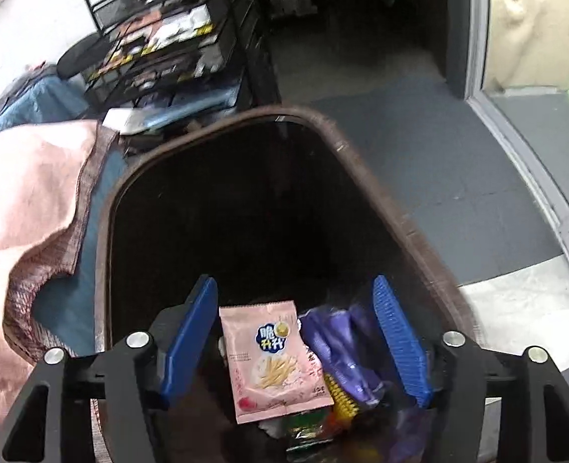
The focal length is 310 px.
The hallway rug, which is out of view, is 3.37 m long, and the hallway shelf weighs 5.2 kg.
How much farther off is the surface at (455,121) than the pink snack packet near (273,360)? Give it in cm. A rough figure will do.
81 centimetres
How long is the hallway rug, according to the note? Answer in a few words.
3.37 m long
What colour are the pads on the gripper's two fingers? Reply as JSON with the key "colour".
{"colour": "blue"}
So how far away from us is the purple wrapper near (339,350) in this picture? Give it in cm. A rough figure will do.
36 centimetres
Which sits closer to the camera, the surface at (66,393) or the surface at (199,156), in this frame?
the surface at (66,393)
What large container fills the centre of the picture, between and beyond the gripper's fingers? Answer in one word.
Bin
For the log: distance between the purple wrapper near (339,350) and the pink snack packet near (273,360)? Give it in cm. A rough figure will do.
9 centimetres
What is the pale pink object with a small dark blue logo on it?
It is a snack packet.
